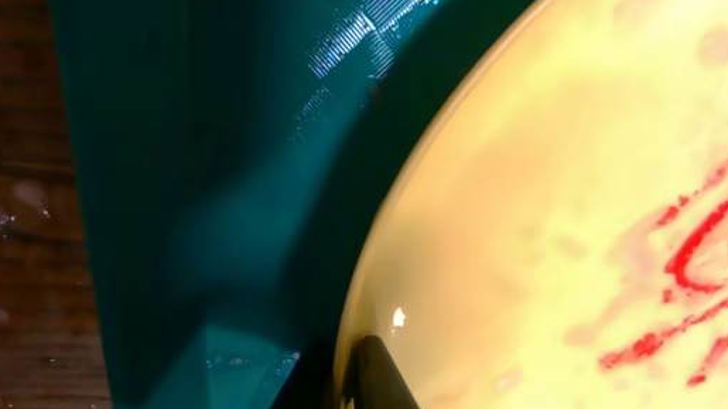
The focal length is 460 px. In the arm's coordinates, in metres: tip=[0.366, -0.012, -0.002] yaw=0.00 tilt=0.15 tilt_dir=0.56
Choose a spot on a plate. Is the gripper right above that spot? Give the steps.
Plate: at (568, 225)
Going straight down, the gripper lands at: (336, 342)
Error right in the image ≈ 0.048 m
Error up in the image ≈ 0.026 m
Image right, in the arm's axes = (cos(yaw), sin(yaw)) = (cos(0.00), sin(0.00)) = (1.000, 0.000)
Image up, in the arm's axes = (-sin(yaw), cos(yaw)) = (0.000, 1.000)
Move = error right × image right + error up × image up = 0.048 × (1.000, 0.000) + 0.026 × (0.000, 1.000) = (0.048, 0.026) m
Target = tip + move = (0.366, -0.012) + (0.048, 0.026) = (0.414, 0.014) m
Distance to move = √(0.048² + 0.026²) = 0.055 m
Lined up (within 0.02 m)? 0.055 ≥ 0.02, so no
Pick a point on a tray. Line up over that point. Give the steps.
Tray: at (202, 153)
Going straight down, the gripper lands at: (336, 342)
Error right in the image ≈ -0.024 m
Error up in the image ≈ 0.043 m
Image right, in the arm's axes = (cos(yaw), sin(yaw)) = (cos(0.00), sin(0.00)) = (1.000, 0.000)
Image up, in the arm's axes = (-sin(yaw), cos(yaw)) = (0.000, 1.000)
Move = error right × image right + error up × image up = -0.024 × (1.000, 0.000) + 0.043 × (0.000, 1.000) = (-0.024, 0.043) m
Target = tip + move = (0.366, -0.012) + (-0.024, 0.043) = (0.342, 0.031) m
Distance to move = √((-0.024)² + 0.043²) = 0.049 m
Lined up already (within 0.02 m)? 0.049 ≥ 0.02, so no
